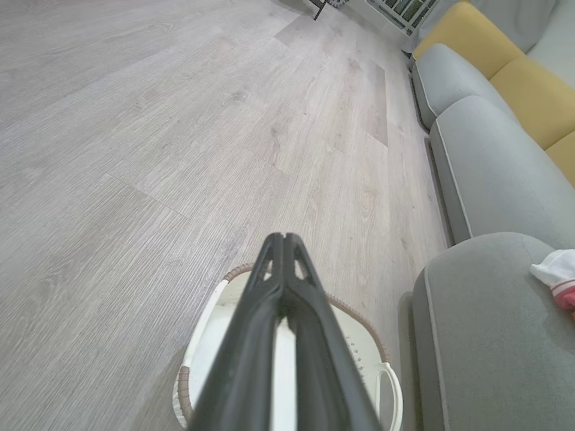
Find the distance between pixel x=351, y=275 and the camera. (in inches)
Roughly 30.0 in from the viewpoint.
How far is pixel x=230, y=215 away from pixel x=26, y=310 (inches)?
Looks like 15.1 in.
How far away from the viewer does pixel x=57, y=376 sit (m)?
Its depth is about 0.381 m.
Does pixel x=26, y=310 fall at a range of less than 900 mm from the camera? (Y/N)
Y
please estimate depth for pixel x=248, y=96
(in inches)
Around 39.3 in.
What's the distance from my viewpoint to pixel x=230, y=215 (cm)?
Approximately 67.3 cm.
